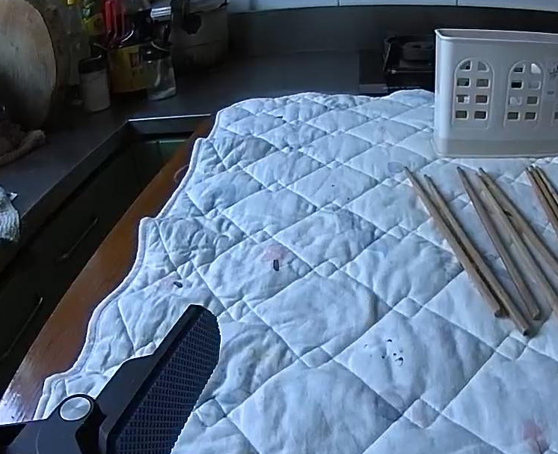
<question>Measure the straight-line distance from the white quilted cloth at 325,370 to the upright white plastic utensil holder at 511,104. (in m)</question>
<answer>0.371 m</answer>
<question>Which is farther from the spot the photo was taken from, the surface at 317,120 or the white quilted cloth at 325,370?</question>
<answer>The surface at 317,120</answer>
<question>Depth reading at the upright white plastic utensil holder at 511,104 (m)?</question>
<answer>0.457 m</answer>
